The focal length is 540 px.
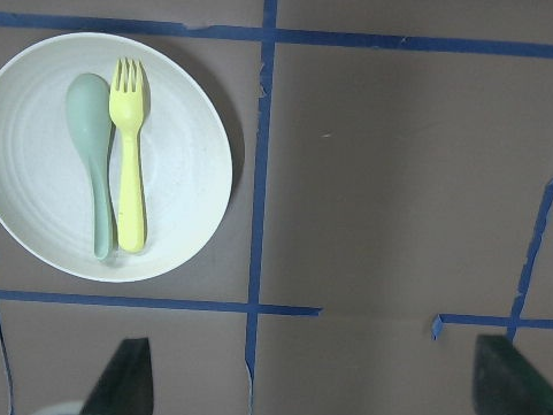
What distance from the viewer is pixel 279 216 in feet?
1.495

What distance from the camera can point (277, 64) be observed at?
0.411 meters

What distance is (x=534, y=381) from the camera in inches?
4.57

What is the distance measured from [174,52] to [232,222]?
145 mm

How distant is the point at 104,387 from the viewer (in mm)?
115

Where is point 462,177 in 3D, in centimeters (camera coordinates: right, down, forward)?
(15.2, -2.4, 44.1)

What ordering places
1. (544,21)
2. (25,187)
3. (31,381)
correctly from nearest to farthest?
(544,21)
(25,187)
(31,381)

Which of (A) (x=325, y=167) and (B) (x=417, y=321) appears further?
(B) (x=417, y=321)

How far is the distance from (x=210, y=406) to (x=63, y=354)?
0.150 meters

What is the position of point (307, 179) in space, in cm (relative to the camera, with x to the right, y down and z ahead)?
(2.5, -2.3, 44.4)

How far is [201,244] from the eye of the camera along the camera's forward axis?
1.439 ft

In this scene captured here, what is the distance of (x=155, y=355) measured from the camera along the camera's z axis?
508 mm

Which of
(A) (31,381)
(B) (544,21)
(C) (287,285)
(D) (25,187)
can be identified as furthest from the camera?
(A) (31,381)

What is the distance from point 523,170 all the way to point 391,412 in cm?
26.4

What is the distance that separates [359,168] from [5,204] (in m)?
0.285

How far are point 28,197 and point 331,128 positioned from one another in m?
0.252

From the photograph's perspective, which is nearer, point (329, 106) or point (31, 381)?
point (329, 106)

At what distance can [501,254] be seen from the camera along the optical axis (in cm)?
46.6

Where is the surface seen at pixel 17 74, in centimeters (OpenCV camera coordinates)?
(-18.8, -9.7, 39.2)

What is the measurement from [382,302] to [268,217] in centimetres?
13.1

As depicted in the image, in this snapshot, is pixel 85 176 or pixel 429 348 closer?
pixel 85 176

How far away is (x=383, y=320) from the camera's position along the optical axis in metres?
0.490

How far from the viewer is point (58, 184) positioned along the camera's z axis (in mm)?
441
